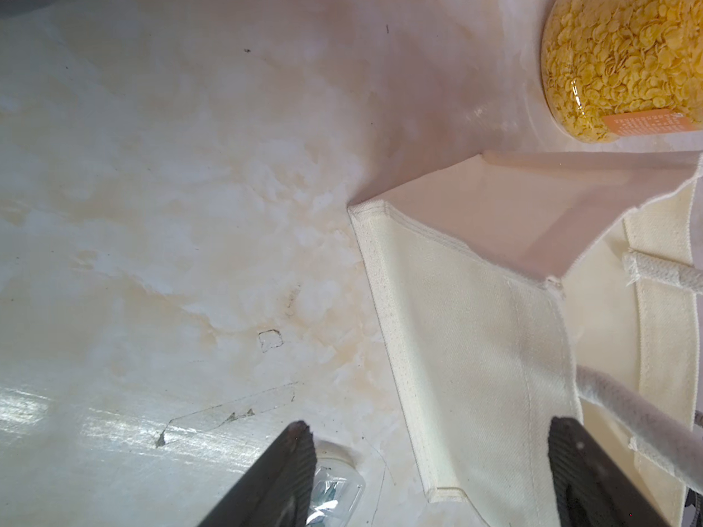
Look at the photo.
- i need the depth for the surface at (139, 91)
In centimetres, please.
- 19.0cm
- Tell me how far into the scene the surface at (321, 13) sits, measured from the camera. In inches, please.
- 8.5in
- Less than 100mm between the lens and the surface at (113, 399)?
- no
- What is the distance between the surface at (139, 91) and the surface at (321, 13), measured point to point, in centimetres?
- 10.2cm
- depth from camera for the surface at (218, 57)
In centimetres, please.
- 20.0cm
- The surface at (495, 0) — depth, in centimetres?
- 26.3cm
